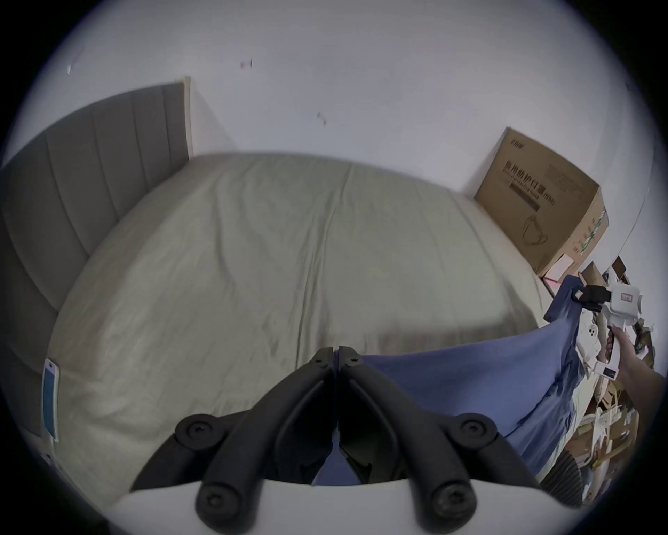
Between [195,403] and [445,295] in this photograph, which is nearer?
[195,403]

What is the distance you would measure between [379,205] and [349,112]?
1.541 feet

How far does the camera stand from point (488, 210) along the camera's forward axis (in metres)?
0.83

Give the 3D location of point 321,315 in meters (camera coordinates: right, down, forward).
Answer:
(-0.017, 0.065, 0.272)

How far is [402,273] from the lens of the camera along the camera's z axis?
35.9cm

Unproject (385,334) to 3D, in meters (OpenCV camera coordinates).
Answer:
(0.073, 0.094, 0.269)

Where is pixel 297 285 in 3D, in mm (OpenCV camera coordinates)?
(-56, 26, 298)

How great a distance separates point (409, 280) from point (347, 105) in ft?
2.39

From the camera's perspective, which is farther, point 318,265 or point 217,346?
point 318,265

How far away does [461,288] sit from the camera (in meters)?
0.36

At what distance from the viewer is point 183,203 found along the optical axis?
39.7 centimetres

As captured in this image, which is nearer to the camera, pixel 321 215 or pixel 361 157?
pixel 321 215

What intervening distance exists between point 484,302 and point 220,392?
498 millimetres

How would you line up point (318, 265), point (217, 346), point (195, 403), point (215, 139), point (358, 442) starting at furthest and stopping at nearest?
1. point (215, 139)
2. point (318, 265)
3. point (217, 346)
4. point (195, 403)
5. point (358, 442)

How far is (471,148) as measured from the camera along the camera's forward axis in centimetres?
72.3

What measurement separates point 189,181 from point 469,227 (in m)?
0.96

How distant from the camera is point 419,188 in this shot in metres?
0.73

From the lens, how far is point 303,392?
0.07 metres

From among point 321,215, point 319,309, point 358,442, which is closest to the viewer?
point 358,442

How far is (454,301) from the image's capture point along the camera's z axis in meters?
0.34

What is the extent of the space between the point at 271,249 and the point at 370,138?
70.4cm

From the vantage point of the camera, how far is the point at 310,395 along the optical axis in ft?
0.22

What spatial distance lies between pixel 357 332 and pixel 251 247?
0.762 ft
